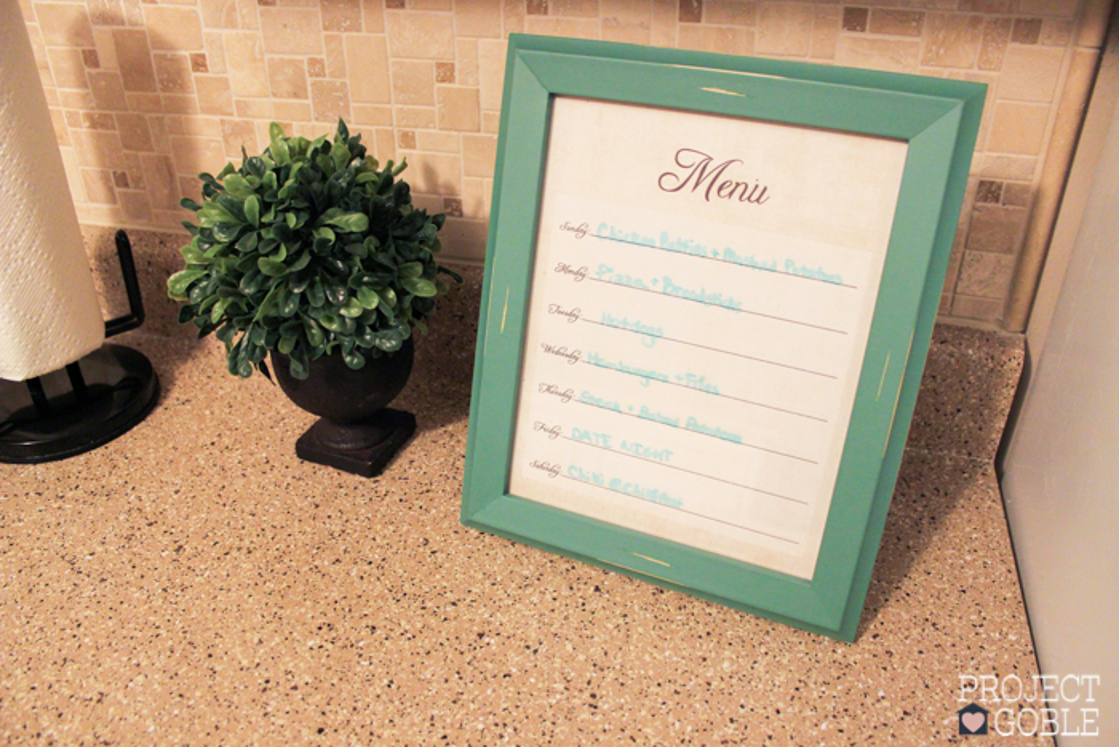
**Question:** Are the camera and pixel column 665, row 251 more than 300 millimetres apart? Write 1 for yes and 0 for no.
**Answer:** 1

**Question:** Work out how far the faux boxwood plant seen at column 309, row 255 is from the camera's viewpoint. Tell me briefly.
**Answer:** Looks like 586 millimetres.

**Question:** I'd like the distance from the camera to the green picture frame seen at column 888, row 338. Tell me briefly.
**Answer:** About 501 millimetres.

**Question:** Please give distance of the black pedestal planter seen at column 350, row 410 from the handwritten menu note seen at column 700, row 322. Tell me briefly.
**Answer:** Somewhere around 242 millimetres.

